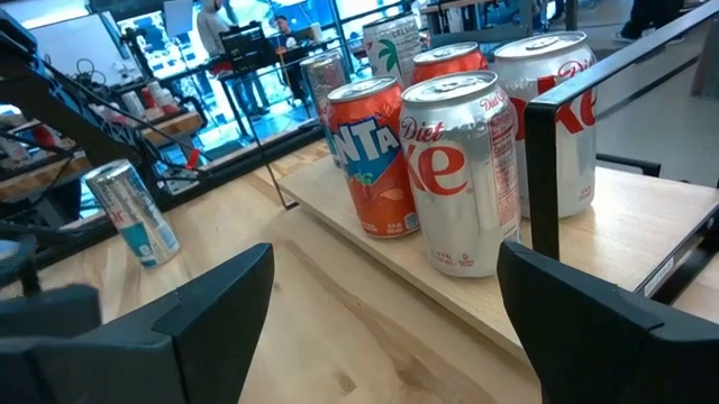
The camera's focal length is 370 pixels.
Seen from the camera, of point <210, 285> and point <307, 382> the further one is point <307, 382>.
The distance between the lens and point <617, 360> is 7 cm.
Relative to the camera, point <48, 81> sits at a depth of 38 cm.
